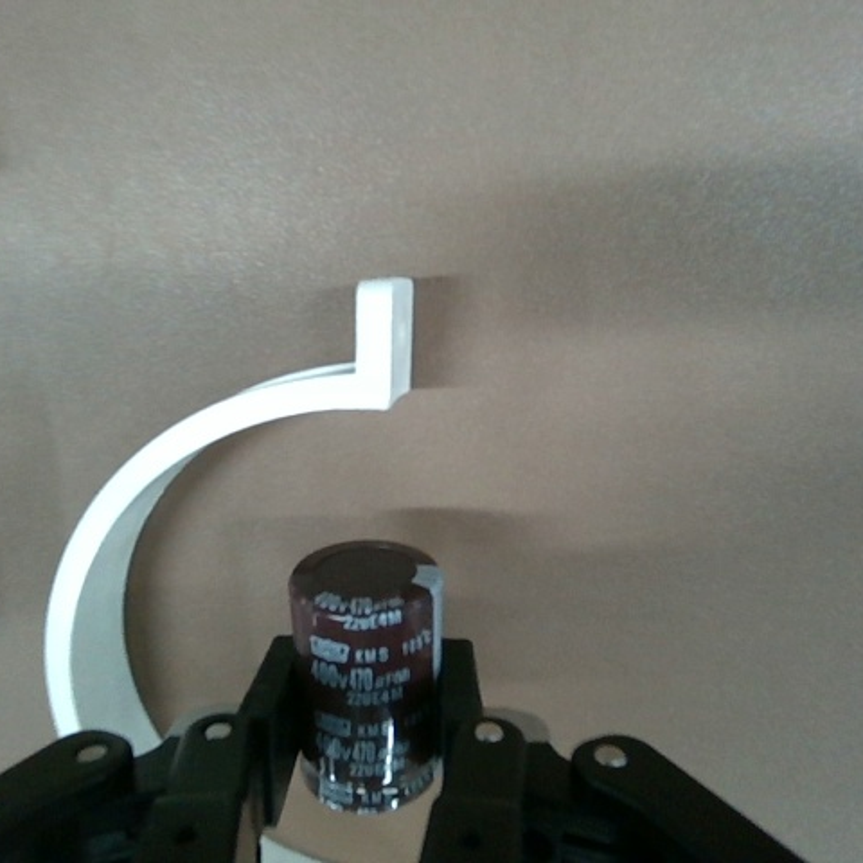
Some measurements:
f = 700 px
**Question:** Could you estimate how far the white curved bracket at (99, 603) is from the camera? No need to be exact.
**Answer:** ~0.17m

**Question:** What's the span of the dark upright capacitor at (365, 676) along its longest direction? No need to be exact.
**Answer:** ~0.05m

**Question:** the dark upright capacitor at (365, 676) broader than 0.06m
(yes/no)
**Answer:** No

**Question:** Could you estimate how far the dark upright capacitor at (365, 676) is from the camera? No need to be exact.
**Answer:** ~0.13m

